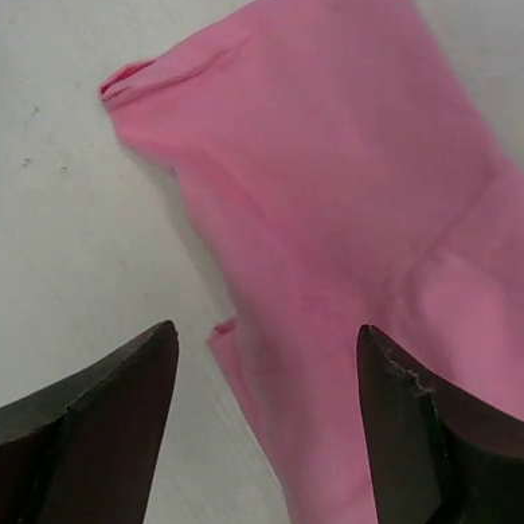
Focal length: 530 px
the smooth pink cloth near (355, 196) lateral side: right
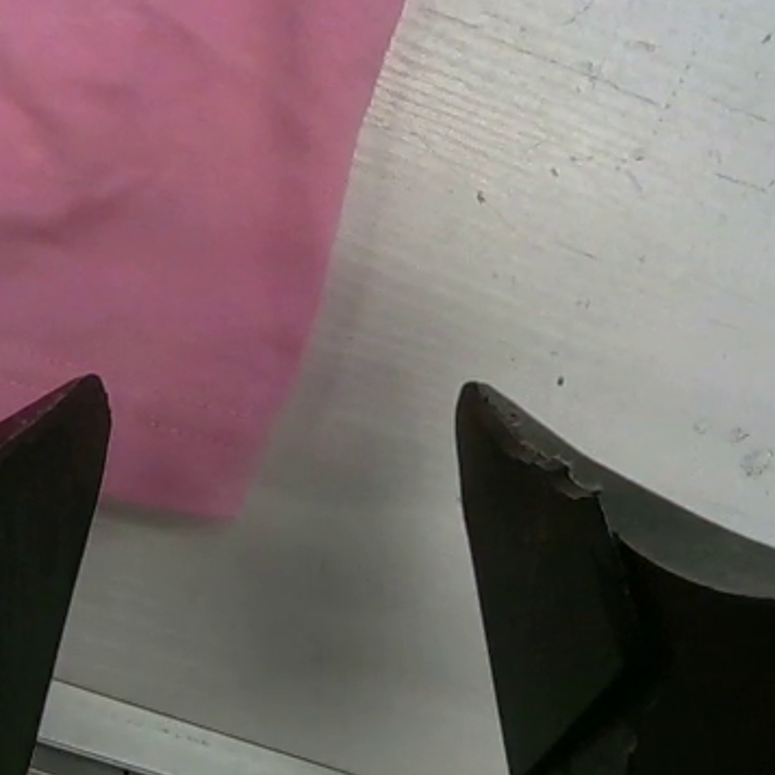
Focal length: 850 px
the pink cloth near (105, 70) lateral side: left
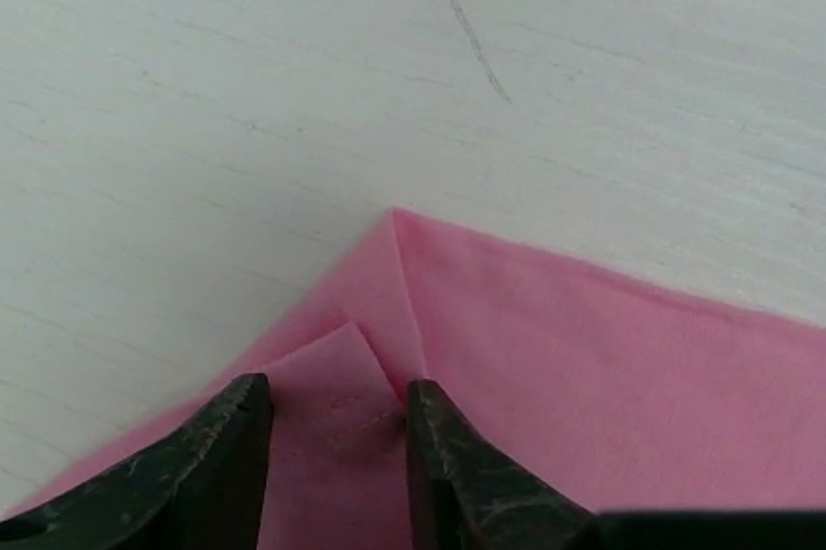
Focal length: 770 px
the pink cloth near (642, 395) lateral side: right
